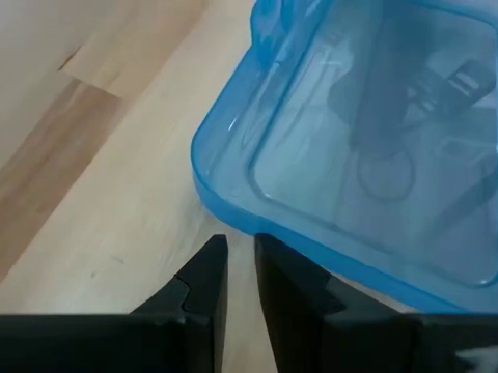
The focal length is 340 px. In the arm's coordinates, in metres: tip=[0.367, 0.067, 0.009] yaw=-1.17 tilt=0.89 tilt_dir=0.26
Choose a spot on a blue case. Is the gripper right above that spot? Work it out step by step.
Blue case: pixel (365, 143)
Where the gripper would land: (231, 263)
Gap right in the image ≈ 0.064 m
Gap up in the image ≈ 0.058 m
Image right, in the arm's axes = (cos(yaw), sin(yaw)) = (cos(-1.17), sin(-1.17)) = (0.390, -0.921)
Image up, in the arm's axes = (-sin(yaw), cos(yaw)) = (0.921, 0.390)
Move = gap right * image right + gap up * image up = 0.064 * (0.390, -0.921) + 0.058 * (0.921, 0.390) = (0.078, -0.036) m
Goal = tip + move = (0.367, 0.067) + (0.078, -0.036) = (0.445, 0.031) m
Length of the move = sqrt(0.078^2 + (-0.036)^2) = 0.086 m
Lined up (within 0.02 m)? 0.086 >= 0.02, so no
